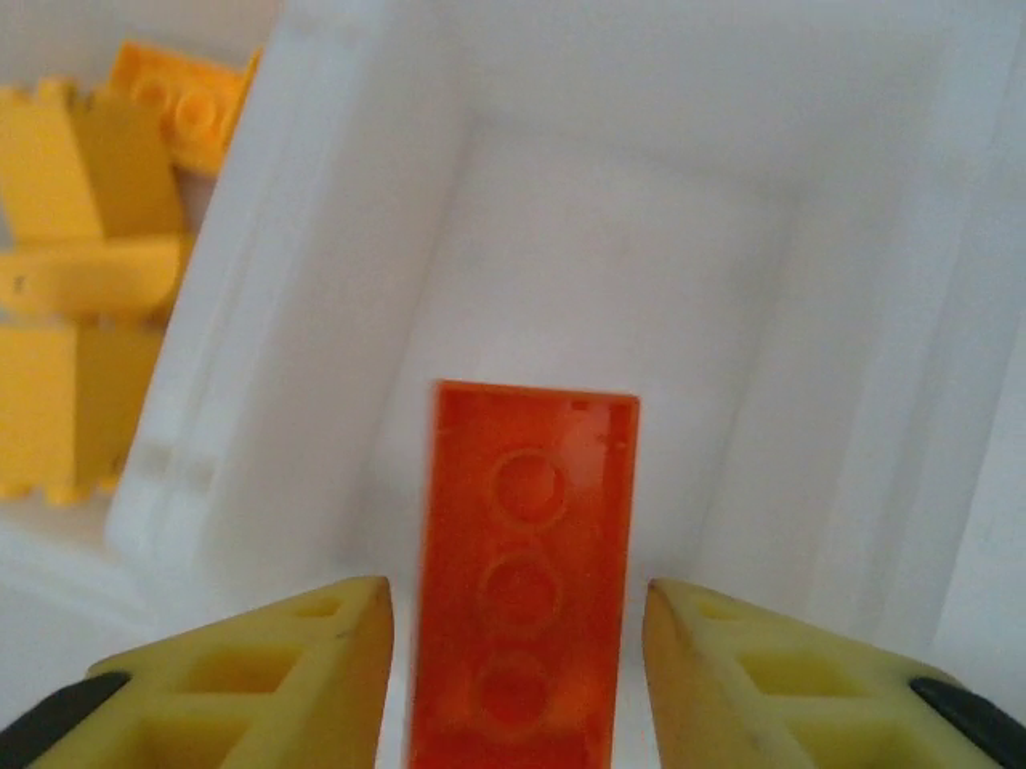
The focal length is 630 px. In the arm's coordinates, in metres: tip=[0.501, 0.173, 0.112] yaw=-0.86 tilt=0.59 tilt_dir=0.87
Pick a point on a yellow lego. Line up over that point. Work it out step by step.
Yellow lego: at (87, 175)
Going straight down, the gripper lands at: (519, 609)
Error right in the picture ≈ -0.118 m
Error up in the picture ≈ 0.094 m
Picture right, in the arm's axes = (cos(yaw), sin(yaw)) = (cos(-0.86), sin(-0.86)) = (0.652, -0.758)
Picture up, in the arm's axes = (-sin(yaw), cos(yaw)) = (0.758, 0.652)
Move = error right × picture right + error up × picture up = -0.118 × (0.652, -0.758) + 0.094 × (0.758, 0.652) = (-0.006, 0.151) m
New position = tip + move = (0.501, 0.173) + (-0.006, 0.151) = (0.495, 0.324) m
Distance to move = √((-0.006)² + 0.151²) = 0.151 m
Already lined up (within 0.02 m)? 0.151 ≥ 0.02, so no
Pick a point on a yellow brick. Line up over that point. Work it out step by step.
Yellow brick: at (125, 279)
Going straight down, the gripper lands at: (519, 609)
Error right in the picture ≈ -0.110 m
Error up in the picture ≈ 0.068 m
Picture right, in the arm's axes = (cos(yaw), sin(yaw)) = (cos(-0.86), sin(-0.86)) = (0.652, -0.758)
Picture up, in the arm's axes = (-sin(yaw), cos(yaw)) = (0.758, 0.652)
Move = error right × picture right + error up × picture up = -0.110 × (0.652, -0.758) + 0.068 × (0.758, 0.652) = (-0.020, 0.128) m
New position = tip + move = (0.501, 0.173) + (-0.020, 0.128) = (0.481, 0.301) m
Distance to move = √((-0.020)² + 0.128²) = 0.130 m
Already lined up (within 0.02 m)? 0.130 ≥ 0.02, so no
